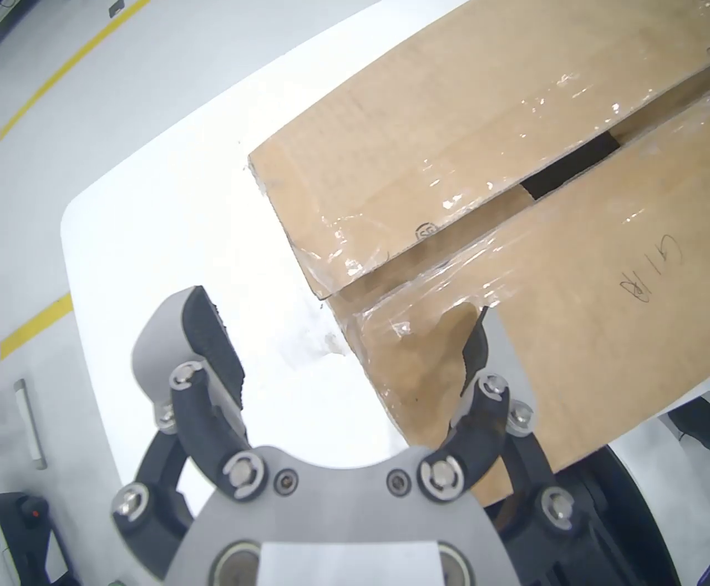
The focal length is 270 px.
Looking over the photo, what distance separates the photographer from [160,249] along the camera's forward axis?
376 millimetres

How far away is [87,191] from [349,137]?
0.52 metres

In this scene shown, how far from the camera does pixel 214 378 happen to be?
8.7cm

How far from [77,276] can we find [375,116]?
0.53 m

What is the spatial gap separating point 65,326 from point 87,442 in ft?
1.82

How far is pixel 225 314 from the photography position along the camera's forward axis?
1.141 ft

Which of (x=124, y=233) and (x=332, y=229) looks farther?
(x=124, y=233)

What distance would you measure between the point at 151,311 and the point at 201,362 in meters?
0.37

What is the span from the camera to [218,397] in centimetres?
8.4

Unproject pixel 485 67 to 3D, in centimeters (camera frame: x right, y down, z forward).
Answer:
(7.7, -12.7, 13.9)

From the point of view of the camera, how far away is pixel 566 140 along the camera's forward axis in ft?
0.41

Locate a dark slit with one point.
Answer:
(576, 161)

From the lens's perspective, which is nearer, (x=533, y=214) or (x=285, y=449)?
(x=533, y=214)

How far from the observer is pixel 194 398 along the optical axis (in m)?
0.08

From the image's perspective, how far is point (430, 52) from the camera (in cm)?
14.6

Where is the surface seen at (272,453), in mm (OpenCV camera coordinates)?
(-18, 39, 64)

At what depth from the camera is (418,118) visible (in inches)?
5.66

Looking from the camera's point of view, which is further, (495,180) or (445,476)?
(495,180)
